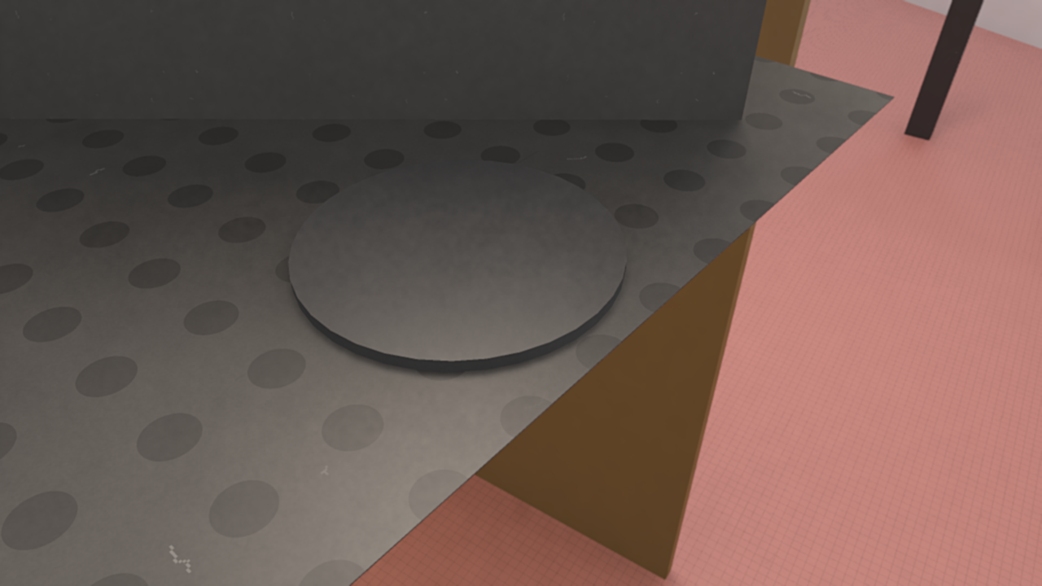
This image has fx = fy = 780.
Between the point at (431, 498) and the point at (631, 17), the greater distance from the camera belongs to the point at (631, 17).
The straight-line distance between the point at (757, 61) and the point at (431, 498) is 27 cm.
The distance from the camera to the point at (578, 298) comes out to 22 cm.
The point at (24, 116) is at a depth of 30 cm.
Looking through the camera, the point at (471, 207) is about 25 cm away.
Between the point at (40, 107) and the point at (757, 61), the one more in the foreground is the point at (40, 107).
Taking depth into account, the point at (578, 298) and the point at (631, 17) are 12 cm apart.
